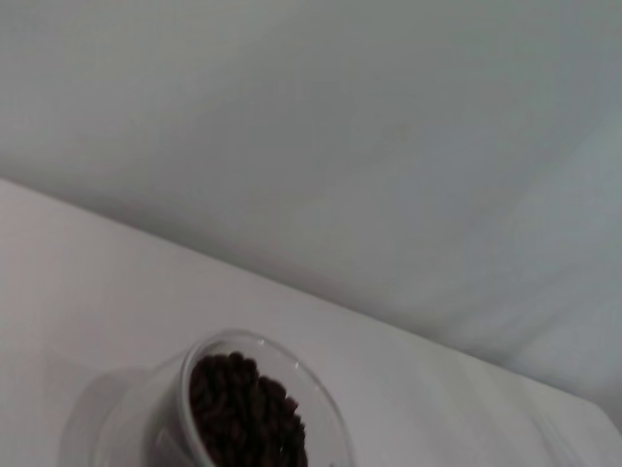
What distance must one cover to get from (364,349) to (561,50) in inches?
10.47

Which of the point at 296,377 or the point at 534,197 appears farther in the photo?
the point at 534,197

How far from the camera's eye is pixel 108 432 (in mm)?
270

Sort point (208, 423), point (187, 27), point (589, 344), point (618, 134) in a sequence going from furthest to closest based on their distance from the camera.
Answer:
point (589, 344)
point (618, 134)
point (187, 27)
point (208, 423)

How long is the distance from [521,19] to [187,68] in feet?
0.690

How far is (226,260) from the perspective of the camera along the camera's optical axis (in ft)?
1.487

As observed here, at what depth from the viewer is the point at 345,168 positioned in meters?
0.422

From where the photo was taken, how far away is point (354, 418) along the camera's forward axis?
1.354 ft

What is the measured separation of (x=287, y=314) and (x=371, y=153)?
0.440 feet

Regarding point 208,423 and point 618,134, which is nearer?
point 208,423

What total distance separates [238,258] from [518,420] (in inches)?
14.19

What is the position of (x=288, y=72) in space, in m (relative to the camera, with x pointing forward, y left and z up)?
(0.355, 0.010, 0.098)

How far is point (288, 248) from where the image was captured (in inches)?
18.32

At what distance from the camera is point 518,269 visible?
574 millimetres

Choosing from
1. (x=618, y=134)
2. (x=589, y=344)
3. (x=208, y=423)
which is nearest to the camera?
(x=208, y=423)

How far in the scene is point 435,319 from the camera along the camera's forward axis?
0.598 m

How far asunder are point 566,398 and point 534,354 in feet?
0.392

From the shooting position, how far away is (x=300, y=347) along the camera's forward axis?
0.425 metres

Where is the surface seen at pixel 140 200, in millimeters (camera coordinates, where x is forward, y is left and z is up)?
(393, 108, 23)

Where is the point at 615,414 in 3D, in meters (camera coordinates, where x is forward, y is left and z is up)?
(0.909, -0.473, -0.272)

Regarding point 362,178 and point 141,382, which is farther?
point 362,178

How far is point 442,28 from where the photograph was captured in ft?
1.194

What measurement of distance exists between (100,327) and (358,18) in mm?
223
